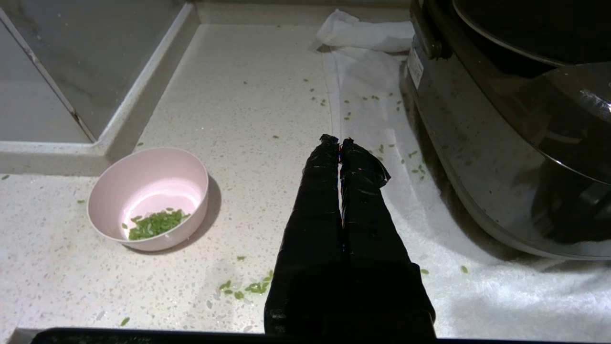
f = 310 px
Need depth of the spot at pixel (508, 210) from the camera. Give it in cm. 26.1 centimeters.
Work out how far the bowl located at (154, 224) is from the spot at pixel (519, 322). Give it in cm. 37.2 centimeters.
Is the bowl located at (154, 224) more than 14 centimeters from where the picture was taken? Yes.
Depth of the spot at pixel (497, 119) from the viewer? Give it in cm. 24.3 centimeters.
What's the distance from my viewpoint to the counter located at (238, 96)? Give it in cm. 48.6 centimeters.
